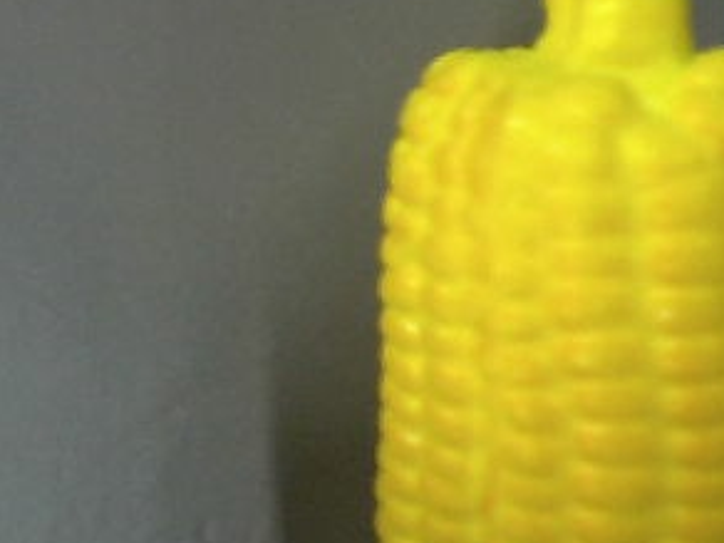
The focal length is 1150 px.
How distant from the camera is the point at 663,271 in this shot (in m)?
0.113

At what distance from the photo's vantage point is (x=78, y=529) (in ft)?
0.524

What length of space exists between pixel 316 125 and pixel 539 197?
4.4 centimetres

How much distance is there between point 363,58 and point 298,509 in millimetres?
62

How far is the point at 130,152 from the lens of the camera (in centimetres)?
14.9

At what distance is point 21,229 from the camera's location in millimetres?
151

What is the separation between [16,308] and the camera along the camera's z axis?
15.3 cm

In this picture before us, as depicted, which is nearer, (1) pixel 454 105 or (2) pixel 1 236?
(1) pixel 454 105

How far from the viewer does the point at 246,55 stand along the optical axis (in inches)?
5.79

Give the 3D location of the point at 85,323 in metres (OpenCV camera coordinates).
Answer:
(-0.036, 0.007, 0.154)

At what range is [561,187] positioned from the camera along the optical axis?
0.372 ft

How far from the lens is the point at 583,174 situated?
0.113 m

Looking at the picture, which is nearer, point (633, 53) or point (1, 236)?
point (633, 53)

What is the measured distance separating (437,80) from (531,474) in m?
0.043

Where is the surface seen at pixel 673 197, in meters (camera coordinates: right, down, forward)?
(0.031, -0.007, 0.112)

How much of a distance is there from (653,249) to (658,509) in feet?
0.087

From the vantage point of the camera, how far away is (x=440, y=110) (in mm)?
122

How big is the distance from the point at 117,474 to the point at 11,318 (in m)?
0.025

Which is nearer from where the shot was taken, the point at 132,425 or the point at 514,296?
the point at 514,296

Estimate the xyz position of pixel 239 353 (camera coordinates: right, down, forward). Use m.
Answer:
(-0.016, 0.011, 0.155)
